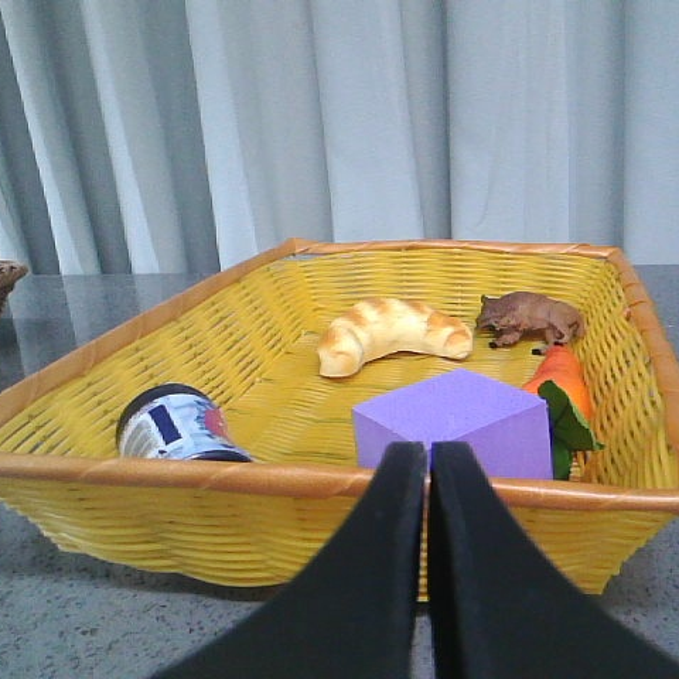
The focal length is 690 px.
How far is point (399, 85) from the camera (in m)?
0.70
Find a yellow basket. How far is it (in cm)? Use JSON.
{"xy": [150, 474], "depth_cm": 23.1}
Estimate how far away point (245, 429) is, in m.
0.41
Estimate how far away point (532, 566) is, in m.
0.08
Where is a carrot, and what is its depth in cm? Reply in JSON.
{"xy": [559, 389], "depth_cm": 29.4}
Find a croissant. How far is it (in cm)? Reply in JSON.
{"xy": [392, 333], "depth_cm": 49.5}
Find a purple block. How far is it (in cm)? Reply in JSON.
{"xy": [460, 422], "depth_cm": 27.2}
